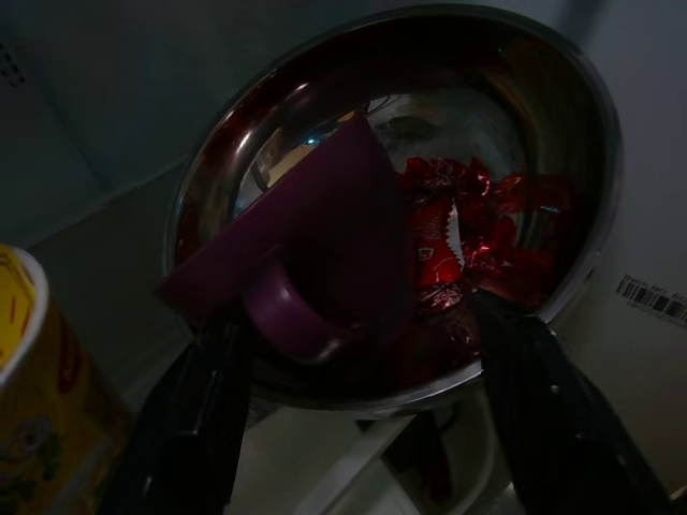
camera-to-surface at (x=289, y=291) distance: 4.1 inches
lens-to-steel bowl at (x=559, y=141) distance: 6.5 inches
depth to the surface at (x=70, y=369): 4.3 inches
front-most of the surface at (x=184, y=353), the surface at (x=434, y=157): The surface at (x=184, y=353)
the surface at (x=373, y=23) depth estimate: 8.5 inches
